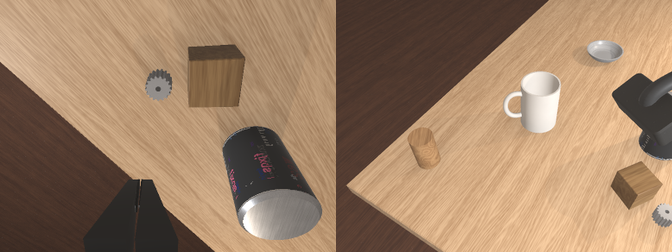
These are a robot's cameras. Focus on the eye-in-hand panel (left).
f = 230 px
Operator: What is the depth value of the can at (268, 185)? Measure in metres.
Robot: I'd say 0.218 m.
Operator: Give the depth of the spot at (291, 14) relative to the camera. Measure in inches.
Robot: Its depth is about 9.0 in.
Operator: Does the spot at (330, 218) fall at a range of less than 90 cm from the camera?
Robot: Yep
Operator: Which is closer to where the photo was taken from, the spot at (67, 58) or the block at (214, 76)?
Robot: The block at (214, 76) is closer.
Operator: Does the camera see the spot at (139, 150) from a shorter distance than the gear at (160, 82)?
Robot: Nope
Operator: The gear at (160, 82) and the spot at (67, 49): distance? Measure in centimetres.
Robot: roughly 11.5 cm
